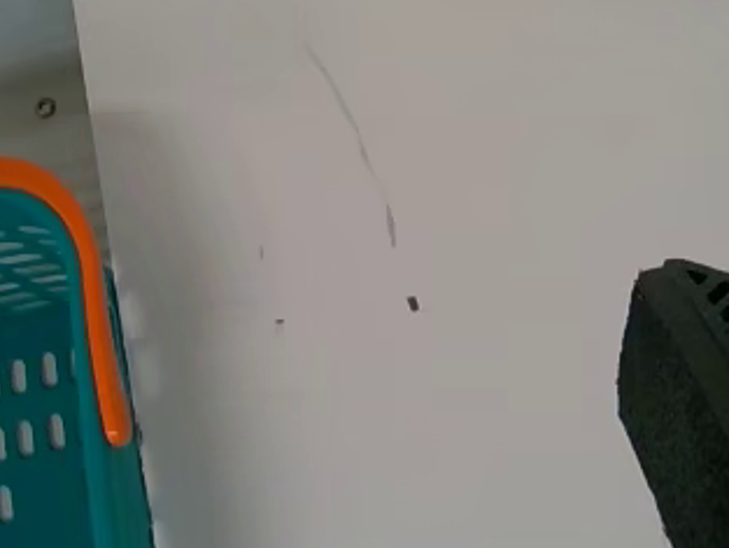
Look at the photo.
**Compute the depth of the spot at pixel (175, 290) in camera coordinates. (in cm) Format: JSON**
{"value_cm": 40}

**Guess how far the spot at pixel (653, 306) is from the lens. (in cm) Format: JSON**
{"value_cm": 11}

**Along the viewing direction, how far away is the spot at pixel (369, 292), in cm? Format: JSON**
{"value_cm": 39}

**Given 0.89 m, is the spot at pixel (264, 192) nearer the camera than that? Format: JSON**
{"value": true}

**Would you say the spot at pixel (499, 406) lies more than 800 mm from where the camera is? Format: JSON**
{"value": false}

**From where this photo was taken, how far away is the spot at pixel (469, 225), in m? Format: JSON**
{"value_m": 0.39}

